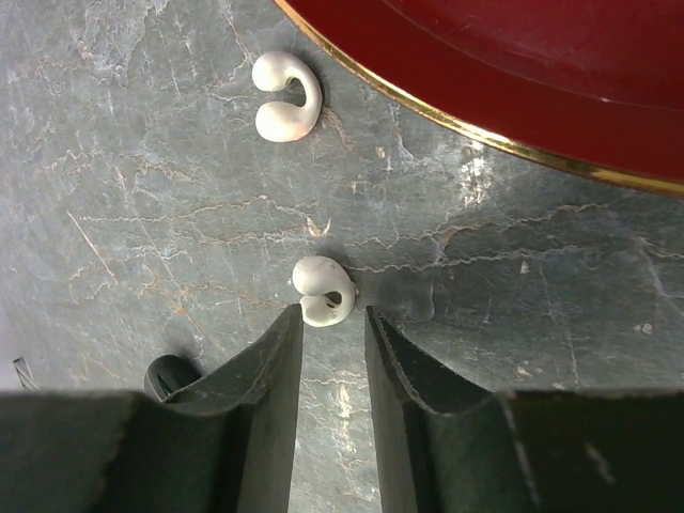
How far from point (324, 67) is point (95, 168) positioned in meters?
0.19

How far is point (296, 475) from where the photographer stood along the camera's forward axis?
227 mm

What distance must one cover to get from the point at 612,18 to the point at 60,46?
0.26 meters

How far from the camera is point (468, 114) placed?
0.268 feet

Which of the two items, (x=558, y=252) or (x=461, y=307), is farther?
(x=461, y=307)

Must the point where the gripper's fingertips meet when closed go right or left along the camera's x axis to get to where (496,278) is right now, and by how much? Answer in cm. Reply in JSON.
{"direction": "right", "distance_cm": 4.6}

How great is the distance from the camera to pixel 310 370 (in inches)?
7.36

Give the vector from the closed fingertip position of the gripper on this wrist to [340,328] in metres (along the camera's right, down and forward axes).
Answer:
(0.002, 0.007, 0.016)

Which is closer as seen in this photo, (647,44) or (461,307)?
(647,44)

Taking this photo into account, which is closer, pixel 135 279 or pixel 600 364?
pixel 600 364

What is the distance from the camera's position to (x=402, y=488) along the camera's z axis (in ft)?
0.23

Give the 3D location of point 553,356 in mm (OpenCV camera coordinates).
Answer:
(60, 28, 116)

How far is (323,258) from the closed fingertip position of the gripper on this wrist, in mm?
21

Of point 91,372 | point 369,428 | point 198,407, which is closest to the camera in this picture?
point 198,407

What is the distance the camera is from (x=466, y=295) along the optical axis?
0.414 feet

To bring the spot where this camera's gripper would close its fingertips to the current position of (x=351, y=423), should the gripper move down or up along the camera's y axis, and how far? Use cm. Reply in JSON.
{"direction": "down", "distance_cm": 5.2}

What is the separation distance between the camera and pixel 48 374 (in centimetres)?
54.1

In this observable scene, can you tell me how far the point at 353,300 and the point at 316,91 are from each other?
2.84 inches

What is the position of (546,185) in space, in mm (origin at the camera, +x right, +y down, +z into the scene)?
(51, -18, 102)

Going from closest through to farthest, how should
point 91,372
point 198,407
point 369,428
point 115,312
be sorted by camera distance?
point 198,407
point 369,428
point 115,312
point 91,372

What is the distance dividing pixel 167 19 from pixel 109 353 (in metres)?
0.29

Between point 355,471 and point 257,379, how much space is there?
0.439ft

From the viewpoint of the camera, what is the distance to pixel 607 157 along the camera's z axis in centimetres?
7.0

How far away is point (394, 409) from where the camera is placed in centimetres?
7.3

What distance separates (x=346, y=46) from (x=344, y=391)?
13.4 cm

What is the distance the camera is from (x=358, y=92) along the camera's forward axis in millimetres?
125

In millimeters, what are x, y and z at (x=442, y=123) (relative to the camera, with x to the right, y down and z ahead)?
(21, -27, 84)
